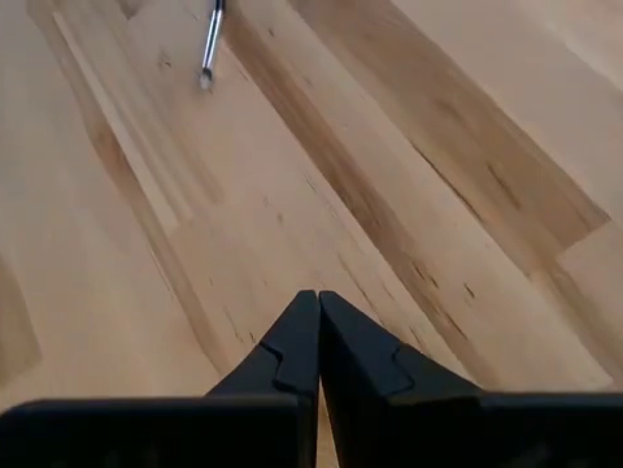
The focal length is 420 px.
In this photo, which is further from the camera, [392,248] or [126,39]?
[126,39]

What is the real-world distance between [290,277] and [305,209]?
0.035m

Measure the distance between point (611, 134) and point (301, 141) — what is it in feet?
0.466

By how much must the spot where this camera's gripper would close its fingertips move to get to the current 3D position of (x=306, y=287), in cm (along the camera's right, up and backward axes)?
(-0.6, -0.7, -9.4)

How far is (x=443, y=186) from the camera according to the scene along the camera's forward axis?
0.669ft

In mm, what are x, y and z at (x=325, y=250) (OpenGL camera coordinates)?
(6, -8, -207)

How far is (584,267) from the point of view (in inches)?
7.23

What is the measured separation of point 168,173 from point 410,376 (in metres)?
0.204

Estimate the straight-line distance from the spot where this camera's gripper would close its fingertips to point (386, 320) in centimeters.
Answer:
9.1

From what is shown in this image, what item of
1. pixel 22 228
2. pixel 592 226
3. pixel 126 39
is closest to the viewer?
pixel 592 226

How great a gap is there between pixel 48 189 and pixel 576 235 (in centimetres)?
28.4

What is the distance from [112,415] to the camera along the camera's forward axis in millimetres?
33

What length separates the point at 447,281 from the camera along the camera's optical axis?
0.192 meters

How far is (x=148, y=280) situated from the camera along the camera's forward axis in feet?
0.723

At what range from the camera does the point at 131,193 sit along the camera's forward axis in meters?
0.237

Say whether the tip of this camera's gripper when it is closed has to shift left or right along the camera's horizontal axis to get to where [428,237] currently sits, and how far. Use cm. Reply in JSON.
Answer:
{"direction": "right", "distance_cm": 5.1}

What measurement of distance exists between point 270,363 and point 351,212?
0.486ft

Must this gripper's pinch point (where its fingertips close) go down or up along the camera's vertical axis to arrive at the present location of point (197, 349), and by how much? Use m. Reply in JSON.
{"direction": "down", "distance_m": 0.039}

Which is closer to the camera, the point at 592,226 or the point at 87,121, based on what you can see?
the point at 592,226

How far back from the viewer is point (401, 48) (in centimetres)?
22.7

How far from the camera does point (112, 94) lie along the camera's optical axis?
10.16 inches

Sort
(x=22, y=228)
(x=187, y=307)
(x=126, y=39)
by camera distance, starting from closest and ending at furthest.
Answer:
(x=187, y=307)
(x=22, y=228)
(x=126, y=39)

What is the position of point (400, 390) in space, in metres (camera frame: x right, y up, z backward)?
(0.013, -0.022, -0.061)

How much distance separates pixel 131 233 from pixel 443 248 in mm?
164

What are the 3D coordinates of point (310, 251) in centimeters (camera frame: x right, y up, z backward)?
(-0.1, -0.9, -20.8)

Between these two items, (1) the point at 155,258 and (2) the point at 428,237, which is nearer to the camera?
(2) the point at 428,237

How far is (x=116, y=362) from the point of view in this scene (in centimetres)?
21.2
